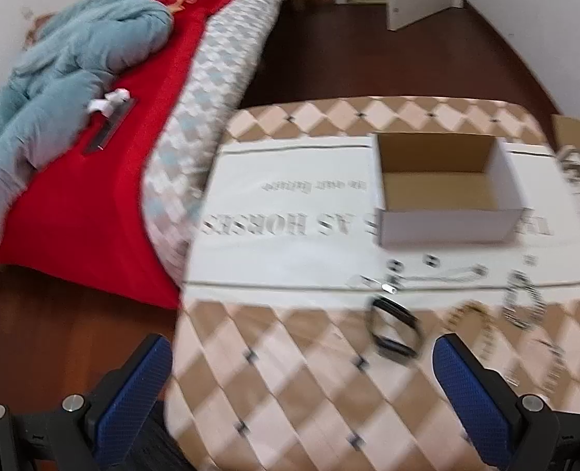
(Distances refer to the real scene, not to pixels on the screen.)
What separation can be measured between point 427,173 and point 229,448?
0.432m

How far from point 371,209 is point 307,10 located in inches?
84.64

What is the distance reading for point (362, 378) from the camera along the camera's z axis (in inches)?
11.90

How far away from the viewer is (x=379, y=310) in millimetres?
337

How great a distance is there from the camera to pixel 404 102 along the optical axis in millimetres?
501

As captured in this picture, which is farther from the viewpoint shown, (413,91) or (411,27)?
(411,27)

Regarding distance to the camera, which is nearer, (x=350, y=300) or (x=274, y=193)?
(x=350, y=300)

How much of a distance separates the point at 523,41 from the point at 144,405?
1.883 metres

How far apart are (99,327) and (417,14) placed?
230.3 cm

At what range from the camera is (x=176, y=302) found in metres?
0.626

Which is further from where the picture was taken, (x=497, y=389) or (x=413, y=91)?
(x=413, y=91)

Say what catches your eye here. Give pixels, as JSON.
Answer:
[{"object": "black bangle", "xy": [395, 326]}]

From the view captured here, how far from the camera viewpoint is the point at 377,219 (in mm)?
332

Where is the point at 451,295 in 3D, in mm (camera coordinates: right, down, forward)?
(184, 68, 325)

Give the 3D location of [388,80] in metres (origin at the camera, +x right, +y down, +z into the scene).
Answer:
(0.434, -0.698, 1.255)

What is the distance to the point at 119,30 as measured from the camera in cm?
60.8

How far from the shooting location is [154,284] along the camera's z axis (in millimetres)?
575

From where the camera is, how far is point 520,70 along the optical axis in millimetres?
1148
